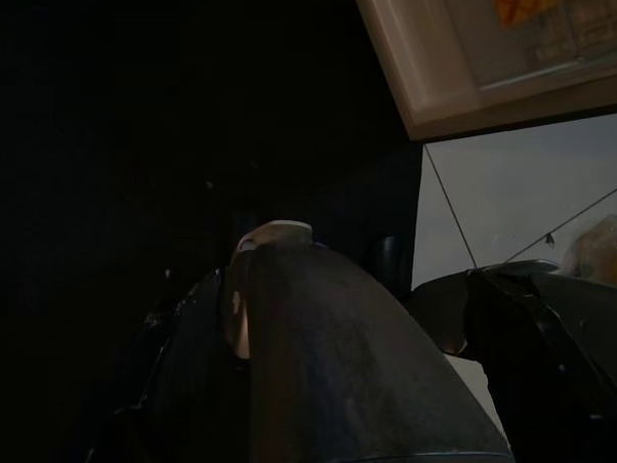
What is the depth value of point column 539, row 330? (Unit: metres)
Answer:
Approximately 0.077 metres
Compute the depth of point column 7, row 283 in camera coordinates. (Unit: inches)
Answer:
Approximately 22.0 inches
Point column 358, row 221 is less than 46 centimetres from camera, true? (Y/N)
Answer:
N
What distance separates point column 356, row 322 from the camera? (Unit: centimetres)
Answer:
Approximately 13.5 centimetres
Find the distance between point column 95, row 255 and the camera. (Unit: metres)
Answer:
Approximately 0.589 metres
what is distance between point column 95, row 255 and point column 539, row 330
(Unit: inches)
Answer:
Approximately 24.3 inches
